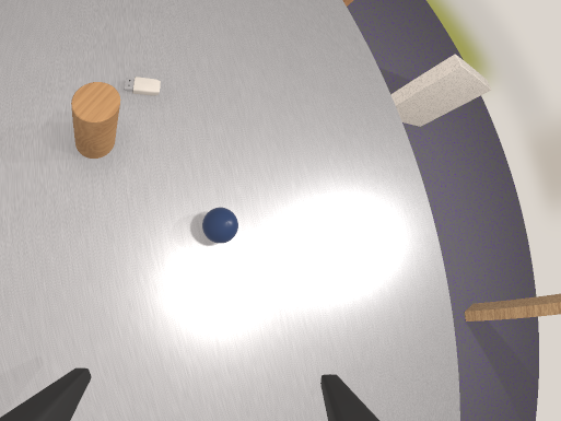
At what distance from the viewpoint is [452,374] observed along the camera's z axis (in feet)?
1.775

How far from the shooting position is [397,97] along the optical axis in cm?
160.6

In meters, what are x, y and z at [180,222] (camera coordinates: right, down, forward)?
(-0.111, 0.012, 0.331)

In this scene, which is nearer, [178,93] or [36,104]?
[36,104]

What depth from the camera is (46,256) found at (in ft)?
0.796

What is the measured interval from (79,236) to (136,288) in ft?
0.266

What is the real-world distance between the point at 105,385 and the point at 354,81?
66.1cm

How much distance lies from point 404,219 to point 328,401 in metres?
0.526

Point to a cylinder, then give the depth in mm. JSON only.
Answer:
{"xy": [95, 118], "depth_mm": 233}

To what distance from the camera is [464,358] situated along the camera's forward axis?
1698mm

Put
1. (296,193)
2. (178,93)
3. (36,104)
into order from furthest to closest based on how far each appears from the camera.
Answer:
(296,193)
(178,93)
(36,104)

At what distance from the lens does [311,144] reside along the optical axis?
0.471 metres

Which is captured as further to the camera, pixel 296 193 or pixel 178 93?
pixel 296 193

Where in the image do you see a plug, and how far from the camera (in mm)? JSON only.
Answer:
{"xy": [142, 85], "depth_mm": 338}

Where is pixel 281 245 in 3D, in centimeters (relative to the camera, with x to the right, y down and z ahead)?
(0.1, 4.5, 39.2)

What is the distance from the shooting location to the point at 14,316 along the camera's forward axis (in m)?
0.207

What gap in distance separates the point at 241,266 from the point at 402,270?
0.312m

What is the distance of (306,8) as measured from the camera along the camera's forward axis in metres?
0.605

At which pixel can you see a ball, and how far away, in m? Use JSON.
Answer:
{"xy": [220, 225], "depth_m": 0.314}

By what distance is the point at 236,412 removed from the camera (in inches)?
11.74
